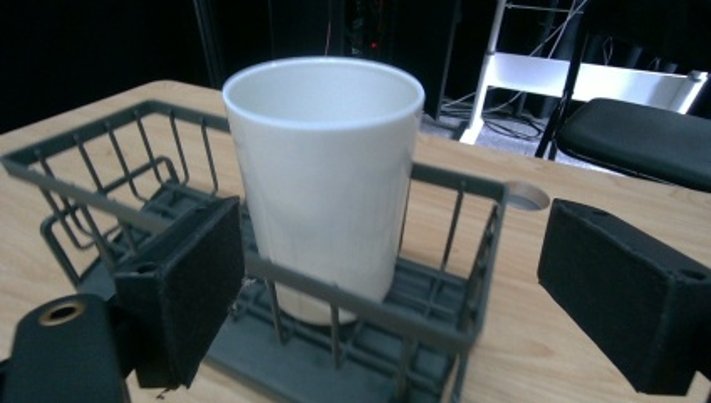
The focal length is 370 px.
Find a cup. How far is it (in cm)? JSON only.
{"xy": [324, 113], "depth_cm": 17.1}
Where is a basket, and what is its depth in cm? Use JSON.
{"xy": [388, 356], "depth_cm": 18.1}
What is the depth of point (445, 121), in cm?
178.0
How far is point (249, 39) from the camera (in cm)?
134.6
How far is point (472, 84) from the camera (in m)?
1.852
